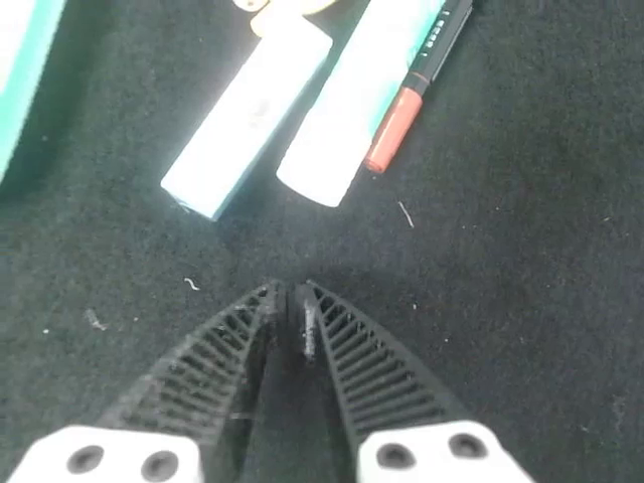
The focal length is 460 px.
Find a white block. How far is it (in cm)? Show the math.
Location: (247, 116)
Endpoints: (184, 206), (311, 23)
Span in the image = sqrt((311 - 184)**2 + (206 - 23)**2) = 223 px
Real span ~ 6.3 cm
Depth = focal length * real span / span in the image = 460 * 6.3 / 223 = 13.0 cm
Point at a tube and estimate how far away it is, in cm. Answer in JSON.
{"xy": [348, 100], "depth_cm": 13.1}
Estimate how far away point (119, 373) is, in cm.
13.1
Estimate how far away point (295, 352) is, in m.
0.135
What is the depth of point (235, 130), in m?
0.125
